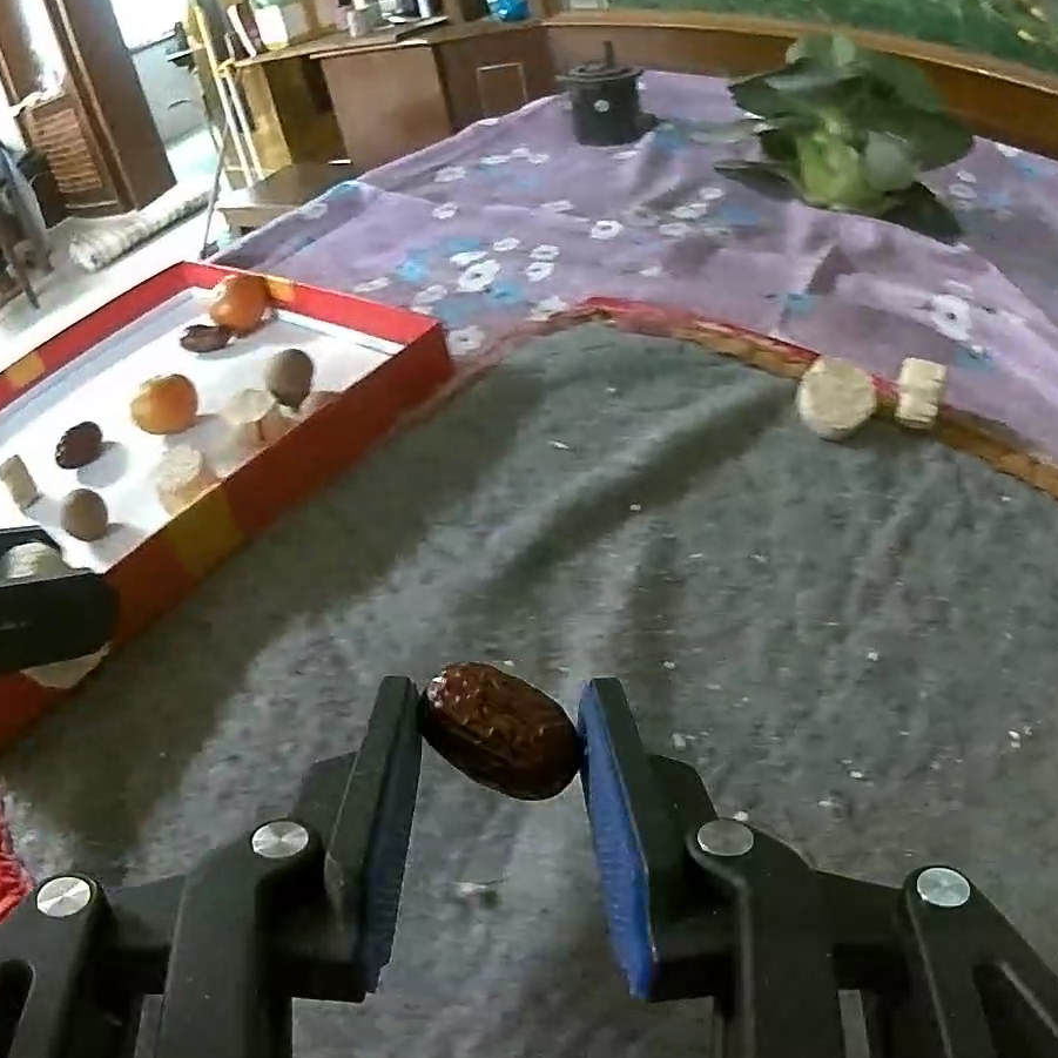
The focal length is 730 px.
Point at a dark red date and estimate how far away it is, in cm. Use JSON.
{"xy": [500, 730], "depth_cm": 11.1}
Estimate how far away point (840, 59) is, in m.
0.343
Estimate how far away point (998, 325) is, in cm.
27.3
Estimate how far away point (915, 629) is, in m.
0.195
